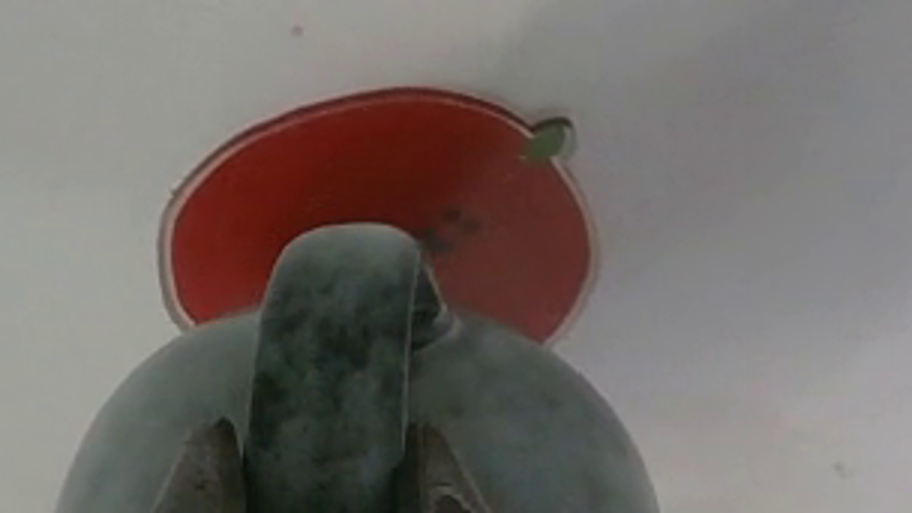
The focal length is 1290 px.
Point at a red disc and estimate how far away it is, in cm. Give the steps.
Location: (421, 163)
Edge pixels: (176, 199), (587, 219)
Size in pixels = √((587 − 176)² + (219 − 199)²) = 411 px
Real size ≈ 7.6 cm
Depth = focal length × real size ÷ size in pixels = 1290 × 7.6 ÷ 411 = 23.9 cm
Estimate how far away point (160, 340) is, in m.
0.26
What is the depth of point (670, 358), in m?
0.28
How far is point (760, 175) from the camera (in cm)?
23.9
